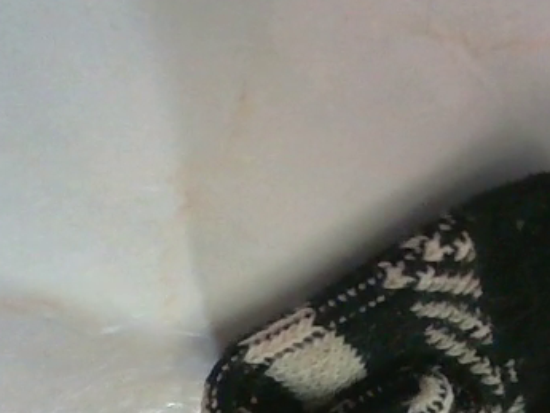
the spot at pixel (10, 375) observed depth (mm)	76
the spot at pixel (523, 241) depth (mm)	77
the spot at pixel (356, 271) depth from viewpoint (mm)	78
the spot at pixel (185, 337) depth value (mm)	81
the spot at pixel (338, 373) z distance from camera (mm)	78
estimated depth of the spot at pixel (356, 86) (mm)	66
